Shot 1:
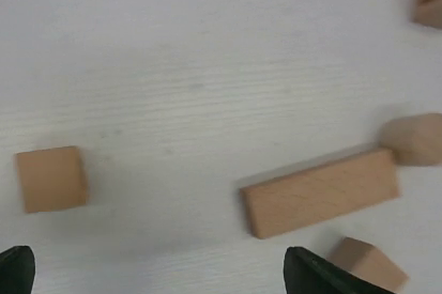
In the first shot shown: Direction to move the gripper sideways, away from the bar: left.
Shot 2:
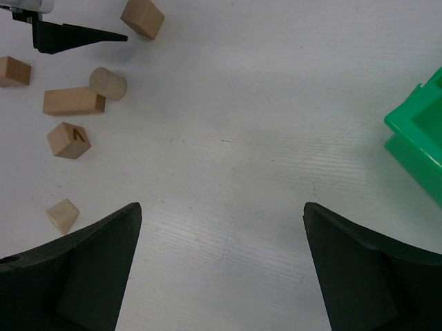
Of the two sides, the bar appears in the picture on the left.
